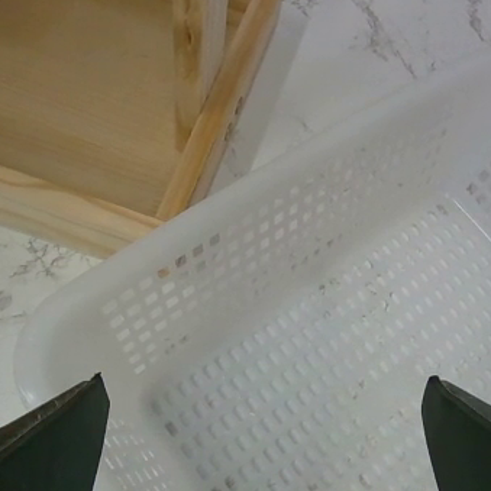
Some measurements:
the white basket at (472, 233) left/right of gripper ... right
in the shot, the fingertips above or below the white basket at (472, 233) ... below
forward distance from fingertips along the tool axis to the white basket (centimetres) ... 23.4
